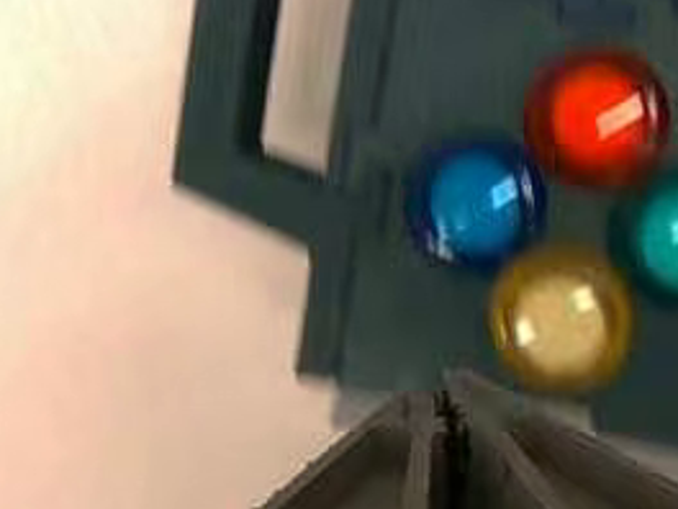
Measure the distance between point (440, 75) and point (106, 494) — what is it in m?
0.198

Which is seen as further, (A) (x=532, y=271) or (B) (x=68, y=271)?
(B) (x=68, y=271)

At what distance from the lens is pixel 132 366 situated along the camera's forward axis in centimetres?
36.6

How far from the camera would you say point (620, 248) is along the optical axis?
0.811 feet

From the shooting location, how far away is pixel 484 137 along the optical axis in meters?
0.251

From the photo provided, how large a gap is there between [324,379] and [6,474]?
0.162 metres

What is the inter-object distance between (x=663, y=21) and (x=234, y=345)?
0.176 meters

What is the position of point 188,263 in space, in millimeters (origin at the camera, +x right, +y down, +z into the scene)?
(-48, 3, 358)

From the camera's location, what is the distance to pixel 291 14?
0.342 metres

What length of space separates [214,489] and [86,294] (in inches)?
3.01

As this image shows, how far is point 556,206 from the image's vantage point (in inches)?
9.94

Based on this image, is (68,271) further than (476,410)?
Yes

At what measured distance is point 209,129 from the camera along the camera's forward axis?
26.3cm

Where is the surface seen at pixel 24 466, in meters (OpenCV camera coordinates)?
(-0.105, 0.071, 0.377)

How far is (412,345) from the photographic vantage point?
262 millimetres

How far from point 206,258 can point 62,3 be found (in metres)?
0.093

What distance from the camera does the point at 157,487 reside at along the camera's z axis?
1.216 ft

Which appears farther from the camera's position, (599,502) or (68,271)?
(68,271)

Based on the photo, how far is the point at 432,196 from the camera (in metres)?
0.249

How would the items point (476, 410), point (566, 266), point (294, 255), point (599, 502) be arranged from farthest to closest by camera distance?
point (294, 255) → point (566, 266) → point (476, 410) → point (599, 502)

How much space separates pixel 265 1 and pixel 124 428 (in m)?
0.166

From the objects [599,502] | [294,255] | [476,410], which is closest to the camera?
[599,502]

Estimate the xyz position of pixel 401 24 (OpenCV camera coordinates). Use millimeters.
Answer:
(14, -52, 252)
